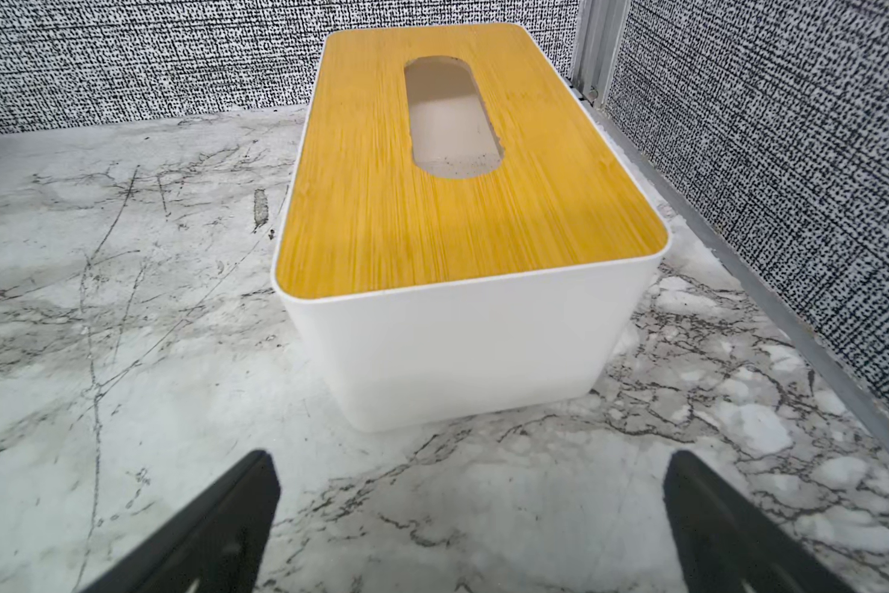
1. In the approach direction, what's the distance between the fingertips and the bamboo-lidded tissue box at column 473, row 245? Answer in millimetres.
56
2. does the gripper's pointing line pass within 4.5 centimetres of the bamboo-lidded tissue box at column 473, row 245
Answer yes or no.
yes
